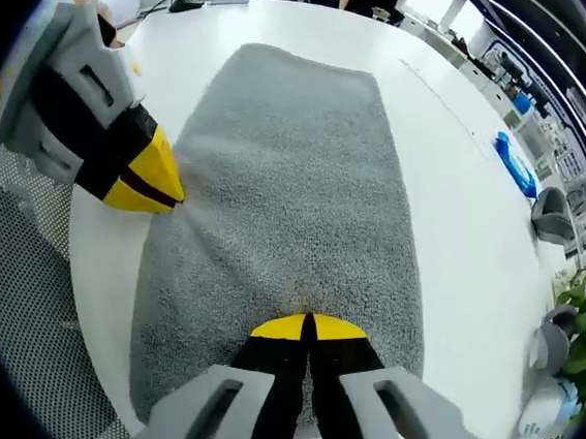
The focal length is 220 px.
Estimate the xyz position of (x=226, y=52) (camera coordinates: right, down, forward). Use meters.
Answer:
(-0.093, -0.227, 0.223)

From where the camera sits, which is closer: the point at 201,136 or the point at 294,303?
the point at 294,303

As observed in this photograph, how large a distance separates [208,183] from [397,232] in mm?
142

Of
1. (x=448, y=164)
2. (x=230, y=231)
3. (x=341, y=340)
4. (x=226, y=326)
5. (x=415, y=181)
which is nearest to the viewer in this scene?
(x=341, y=340)

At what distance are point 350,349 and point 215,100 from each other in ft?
0.71

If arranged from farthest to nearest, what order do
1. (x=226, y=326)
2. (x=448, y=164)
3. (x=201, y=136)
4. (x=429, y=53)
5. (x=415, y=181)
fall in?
(x=429, y=53) → (x=448, y=164) → (x=415, y=181) → (x=201, y=136) → (x=226, y=326)

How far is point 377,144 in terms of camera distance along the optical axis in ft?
0.63

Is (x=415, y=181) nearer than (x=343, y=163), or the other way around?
(x=343, y=163)

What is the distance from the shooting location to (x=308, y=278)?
0.414ft

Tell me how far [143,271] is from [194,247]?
0.132 ft

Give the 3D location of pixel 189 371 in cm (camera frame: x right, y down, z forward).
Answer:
(-6.0, 8.6, 9.2)

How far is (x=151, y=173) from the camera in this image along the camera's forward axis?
0.10 meters

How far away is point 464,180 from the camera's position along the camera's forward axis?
217 mm

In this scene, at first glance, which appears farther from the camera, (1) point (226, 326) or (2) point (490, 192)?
(2) point (490, 192)

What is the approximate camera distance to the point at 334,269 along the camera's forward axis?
0.13m

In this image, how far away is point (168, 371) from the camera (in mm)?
89

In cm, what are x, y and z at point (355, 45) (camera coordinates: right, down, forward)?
(11.9, -34.7, 32.0)

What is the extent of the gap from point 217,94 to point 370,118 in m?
0.16

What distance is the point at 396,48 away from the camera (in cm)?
40.5

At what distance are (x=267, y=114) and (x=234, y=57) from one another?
5.34 inches

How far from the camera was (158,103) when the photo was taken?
0.543 feet

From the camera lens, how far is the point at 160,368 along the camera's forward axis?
0.09 m

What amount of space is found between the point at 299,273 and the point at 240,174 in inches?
3.06
